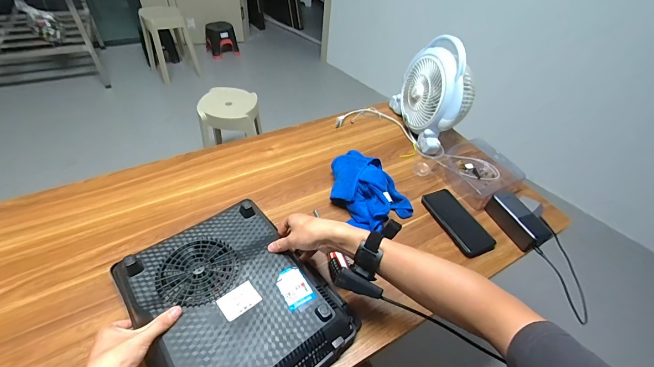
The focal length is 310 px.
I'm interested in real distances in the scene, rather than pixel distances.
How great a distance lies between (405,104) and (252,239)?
0.613m

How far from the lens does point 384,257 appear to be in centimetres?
44.3

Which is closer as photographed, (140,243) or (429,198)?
(140,243)

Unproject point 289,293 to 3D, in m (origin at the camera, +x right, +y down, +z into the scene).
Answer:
(-0.058, 0.172, 0.483)

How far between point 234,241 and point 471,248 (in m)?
0.468

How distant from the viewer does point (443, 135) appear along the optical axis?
3.180ft

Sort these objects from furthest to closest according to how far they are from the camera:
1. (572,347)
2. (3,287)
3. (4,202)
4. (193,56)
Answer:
(193,56)
(4,202)
(3,287)
(572,347)

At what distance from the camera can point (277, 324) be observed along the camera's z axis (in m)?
0.448

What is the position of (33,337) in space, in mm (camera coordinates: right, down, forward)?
(-442, 233, 465)

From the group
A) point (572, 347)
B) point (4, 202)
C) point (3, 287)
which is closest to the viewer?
point (572, 347)

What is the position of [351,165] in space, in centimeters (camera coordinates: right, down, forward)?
(5.6, -4.1, 70.2)

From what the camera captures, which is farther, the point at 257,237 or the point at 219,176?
the point at 219,176

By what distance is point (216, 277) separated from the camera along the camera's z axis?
0.493 metres

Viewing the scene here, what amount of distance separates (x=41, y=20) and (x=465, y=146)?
2.638 meters

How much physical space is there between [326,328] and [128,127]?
8.551 feet

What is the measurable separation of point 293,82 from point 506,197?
2.051m

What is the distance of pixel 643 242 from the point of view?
1.588 m

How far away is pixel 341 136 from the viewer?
2.927 ft

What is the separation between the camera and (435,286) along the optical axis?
16.12 inches

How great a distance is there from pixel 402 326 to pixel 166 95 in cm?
254.3

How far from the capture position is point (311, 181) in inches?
29.25

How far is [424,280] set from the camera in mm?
417

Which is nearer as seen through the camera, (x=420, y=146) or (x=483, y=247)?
(x=483, y=247)
